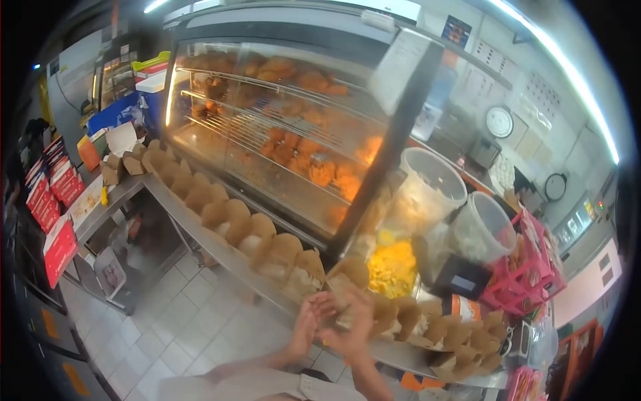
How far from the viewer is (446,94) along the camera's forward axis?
1.331 meters

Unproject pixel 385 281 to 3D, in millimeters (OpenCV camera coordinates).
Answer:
(222, 241, 615)

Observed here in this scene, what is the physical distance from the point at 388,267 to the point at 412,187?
0.305 meters

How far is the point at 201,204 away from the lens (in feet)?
1.815

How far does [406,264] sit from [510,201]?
1.616 metres

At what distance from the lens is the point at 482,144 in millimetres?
1367

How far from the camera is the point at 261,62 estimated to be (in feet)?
1.521

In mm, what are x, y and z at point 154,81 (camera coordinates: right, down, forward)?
(-754, -585, 589)

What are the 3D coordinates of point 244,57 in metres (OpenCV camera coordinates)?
(-0.184, -0.380, 0.398)

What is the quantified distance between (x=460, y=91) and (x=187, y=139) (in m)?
2.029

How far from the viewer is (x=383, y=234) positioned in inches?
27.50

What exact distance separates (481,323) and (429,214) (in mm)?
443

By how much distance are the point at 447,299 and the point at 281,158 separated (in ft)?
2.423

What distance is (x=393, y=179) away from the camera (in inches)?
25.32

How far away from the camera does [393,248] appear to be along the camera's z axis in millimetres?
665

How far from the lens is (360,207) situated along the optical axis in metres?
0.433

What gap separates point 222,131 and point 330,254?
593mm

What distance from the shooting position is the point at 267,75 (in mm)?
448
